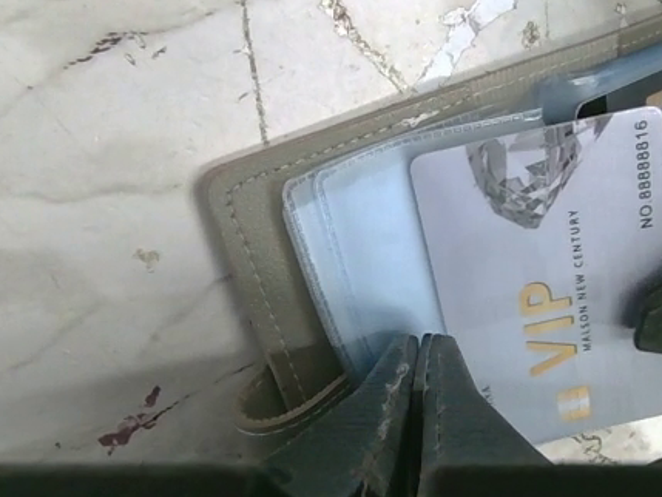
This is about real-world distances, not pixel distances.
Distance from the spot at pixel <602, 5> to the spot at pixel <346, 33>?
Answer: approximately 69 millimeters
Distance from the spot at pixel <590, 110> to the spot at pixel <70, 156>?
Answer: approximately 110 millimeters
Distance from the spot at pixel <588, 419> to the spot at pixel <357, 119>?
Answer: approximately 95 millimeters
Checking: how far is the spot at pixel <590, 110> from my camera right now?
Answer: approximately 152 millimeters
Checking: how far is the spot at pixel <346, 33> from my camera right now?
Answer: approximately 129 millimeters
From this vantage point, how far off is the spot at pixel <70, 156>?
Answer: approximately 116 millimeters
